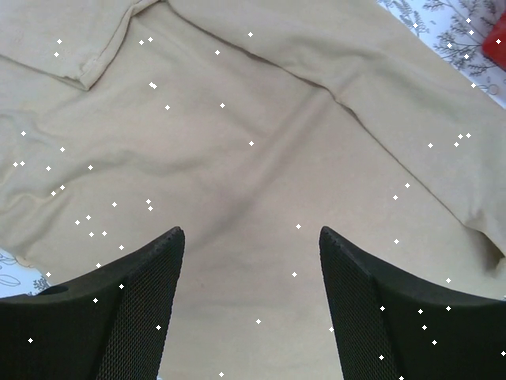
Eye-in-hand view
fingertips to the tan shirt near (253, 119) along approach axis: 0.13 m
